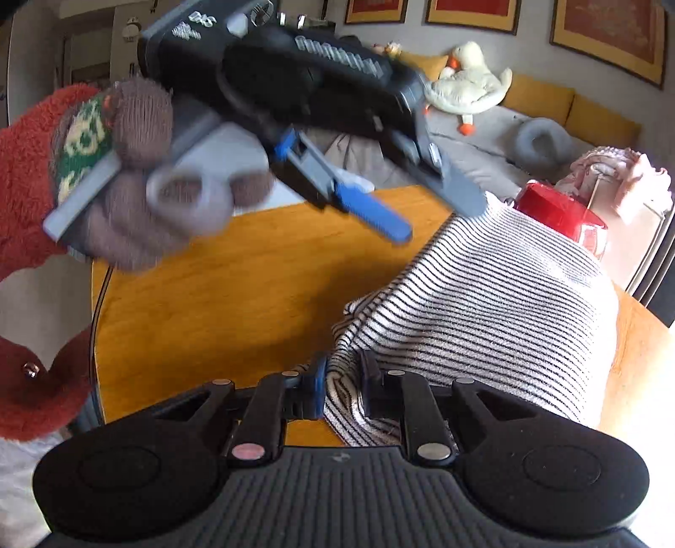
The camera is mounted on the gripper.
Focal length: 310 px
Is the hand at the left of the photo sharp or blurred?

Blurred

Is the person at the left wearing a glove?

Yes, the hand is covered by a knitted glove.

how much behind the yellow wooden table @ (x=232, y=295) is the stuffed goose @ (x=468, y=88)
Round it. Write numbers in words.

One hundred fifteen centimetres

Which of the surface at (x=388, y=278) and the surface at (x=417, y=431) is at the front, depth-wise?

The surface at (x=417, y=431)

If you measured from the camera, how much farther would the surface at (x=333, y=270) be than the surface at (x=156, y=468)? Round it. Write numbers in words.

Twenty-three centimetres

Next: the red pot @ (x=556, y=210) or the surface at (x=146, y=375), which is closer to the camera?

The surface at (x=146, y=375)

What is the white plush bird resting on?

The grey sofa

